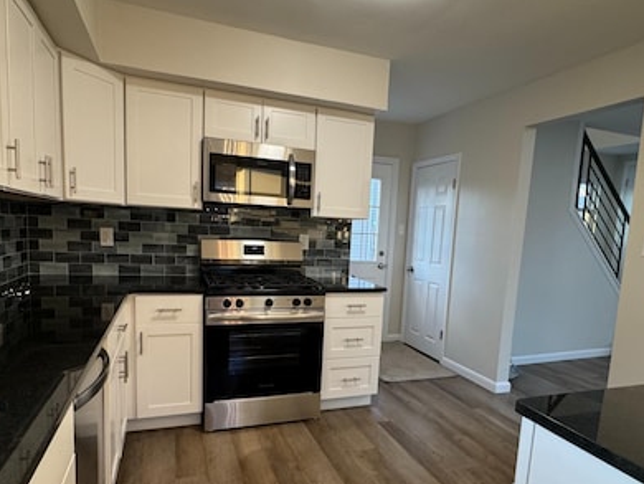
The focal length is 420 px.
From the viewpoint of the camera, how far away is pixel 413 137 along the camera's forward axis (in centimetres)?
496

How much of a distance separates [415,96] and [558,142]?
5.17ft

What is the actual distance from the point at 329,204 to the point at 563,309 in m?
3.08

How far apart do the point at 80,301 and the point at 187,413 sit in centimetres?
101

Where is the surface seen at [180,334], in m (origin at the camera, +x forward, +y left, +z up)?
(2.55, 0.86, -0.58)

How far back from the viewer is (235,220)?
3234 millimetres

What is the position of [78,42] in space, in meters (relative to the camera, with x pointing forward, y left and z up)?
(2.32, 1.26, 1.02)

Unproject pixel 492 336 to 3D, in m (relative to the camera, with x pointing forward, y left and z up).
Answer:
(3.52, -1.48, -0.83)

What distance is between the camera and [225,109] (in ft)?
9.52

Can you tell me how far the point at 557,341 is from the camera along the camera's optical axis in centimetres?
451

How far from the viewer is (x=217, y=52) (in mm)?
2731

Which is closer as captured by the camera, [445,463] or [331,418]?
[445,463]

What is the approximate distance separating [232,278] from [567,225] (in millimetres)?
3514

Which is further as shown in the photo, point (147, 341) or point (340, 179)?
point (340, 179)

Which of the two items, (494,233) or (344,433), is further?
(494,233)

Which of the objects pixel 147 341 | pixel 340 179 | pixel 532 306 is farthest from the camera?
pixel 532 306

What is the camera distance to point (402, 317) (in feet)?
16.2

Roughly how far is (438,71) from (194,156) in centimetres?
192

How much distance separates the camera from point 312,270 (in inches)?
138

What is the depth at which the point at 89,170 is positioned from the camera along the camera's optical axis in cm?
252

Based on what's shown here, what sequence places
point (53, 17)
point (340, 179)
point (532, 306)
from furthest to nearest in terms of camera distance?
1. point (532, 306)
2. point (340, 179)
3. point (53, 17)

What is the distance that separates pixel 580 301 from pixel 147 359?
14.5 ft

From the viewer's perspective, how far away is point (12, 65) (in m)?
1.65
